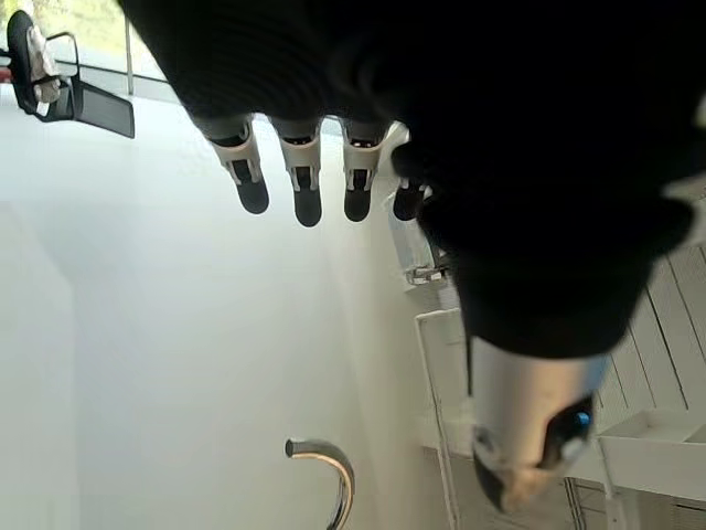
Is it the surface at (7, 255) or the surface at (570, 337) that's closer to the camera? surface at (570, 337)
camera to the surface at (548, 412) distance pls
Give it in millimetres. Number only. 96
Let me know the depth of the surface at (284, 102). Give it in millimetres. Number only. 61
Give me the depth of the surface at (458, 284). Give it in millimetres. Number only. 67
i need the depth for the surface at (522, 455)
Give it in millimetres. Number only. 76
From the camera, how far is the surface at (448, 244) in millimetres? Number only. 59
